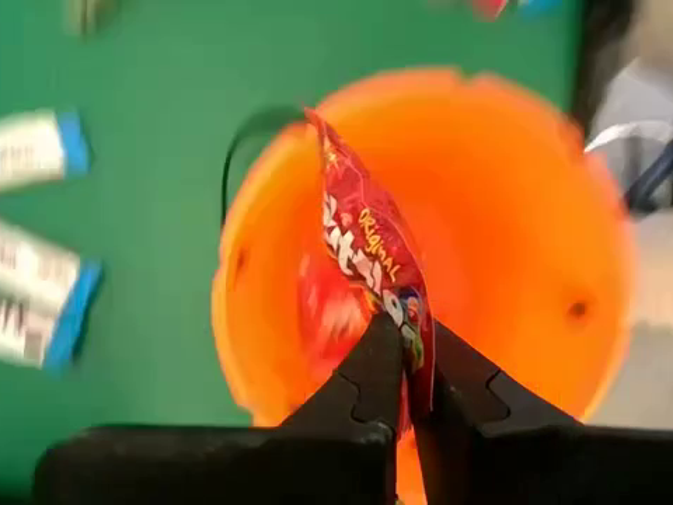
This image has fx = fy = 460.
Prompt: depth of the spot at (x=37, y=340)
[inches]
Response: 11 in.

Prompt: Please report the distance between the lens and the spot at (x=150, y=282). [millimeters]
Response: 300 mm.

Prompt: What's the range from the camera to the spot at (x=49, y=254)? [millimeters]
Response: 287 mm.

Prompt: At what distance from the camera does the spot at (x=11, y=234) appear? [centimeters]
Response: 29 cm.

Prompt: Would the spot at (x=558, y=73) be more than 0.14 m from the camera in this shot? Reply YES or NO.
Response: YES.

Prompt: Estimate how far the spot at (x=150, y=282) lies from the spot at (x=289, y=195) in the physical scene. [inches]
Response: 6 in.

